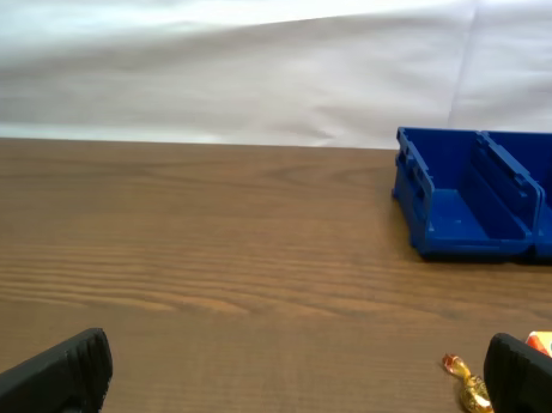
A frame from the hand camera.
**In the wrist view, how should the gripper be shifted to sit in line with the gold sweet at [468, 386] (cm)? Roughly is fine.**
I'd say 11 cm to the right and 14 cm down.

**How far is the gold sweet at [468, 386] in front of your fingers, counting only the direction they point (cm)? Roughly is fine.**
11 cm in the pointing direction.

**Check the distance from my fingertips to the tray at [478, 246]. [cm] Roughly is fine.**
31 cm away.

